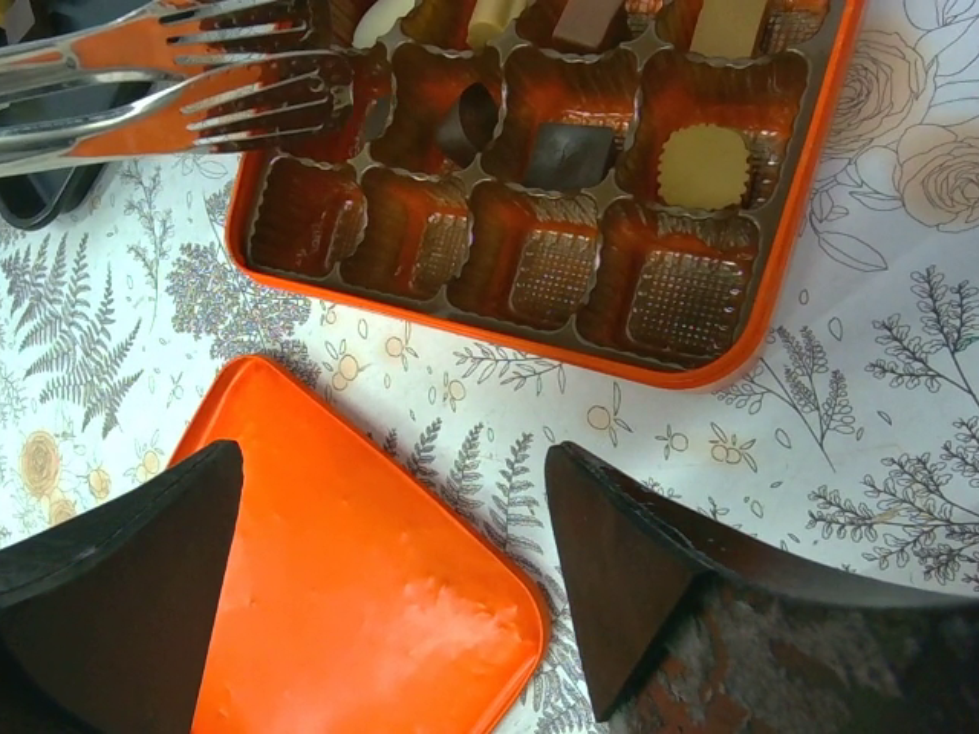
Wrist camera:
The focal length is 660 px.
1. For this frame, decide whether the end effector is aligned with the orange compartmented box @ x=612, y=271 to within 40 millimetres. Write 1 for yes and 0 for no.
0
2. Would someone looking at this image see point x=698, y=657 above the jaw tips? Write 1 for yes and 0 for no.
0
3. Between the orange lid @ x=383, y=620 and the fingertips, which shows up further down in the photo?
the orange lid @ x=383, y=620
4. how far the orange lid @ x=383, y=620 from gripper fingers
144 millimetres
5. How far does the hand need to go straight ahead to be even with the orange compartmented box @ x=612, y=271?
78 millimetres
